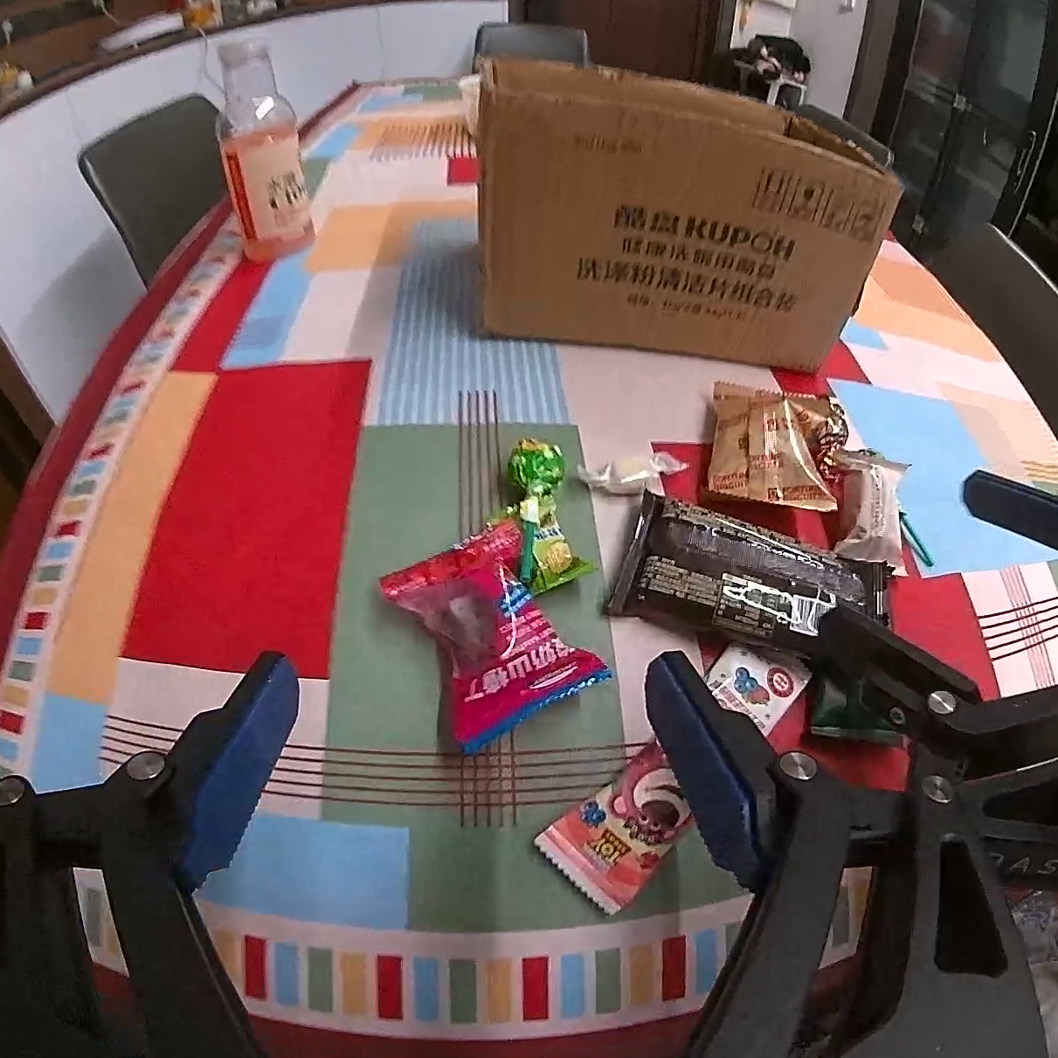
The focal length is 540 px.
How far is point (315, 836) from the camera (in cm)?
16.0
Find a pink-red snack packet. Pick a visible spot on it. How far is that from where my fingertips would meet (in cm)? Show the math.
Where the fingertips would meet: at (471, 657), depth: about 13.1 cm
Pink-red snack packet: at (510, 665), depth: about 17.3 cm
Forward = object depth - fingertip depth = 17.3 - 13.1 = 4.2 cm
Right of the fingertips: about 1.3 cm
Down from the fingertips: about 1.4 cm
Straight-line distance = sqrt(forward^2 + right^2 + down^2) = sqrt(4.2^2 + 1.3^2 + 1.4^2) = 4.6 cm
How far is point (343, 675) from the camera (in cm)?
19.6
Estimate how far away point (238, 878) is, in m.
0.149
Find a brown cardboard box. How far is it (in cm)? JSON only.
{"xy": [646, 211], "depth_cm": 22.7}
